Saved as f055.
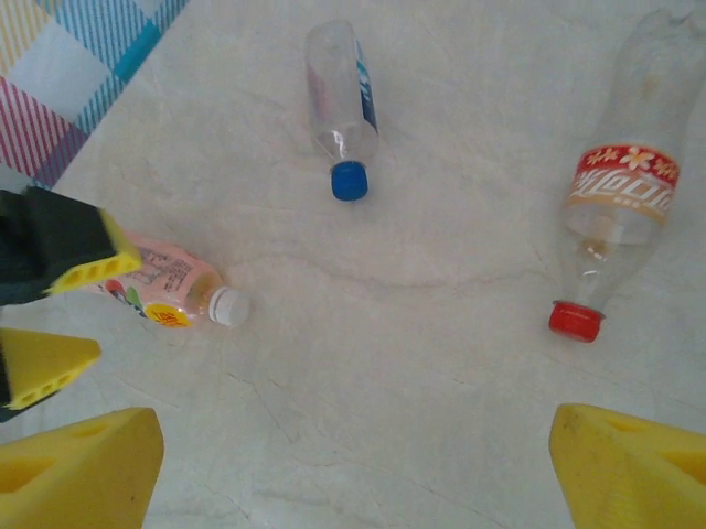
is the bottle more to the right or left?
right
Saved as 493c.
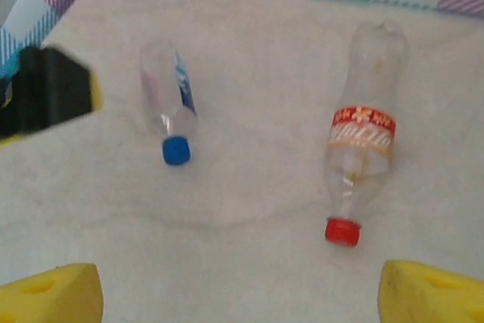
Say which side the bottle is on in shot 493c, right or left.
right
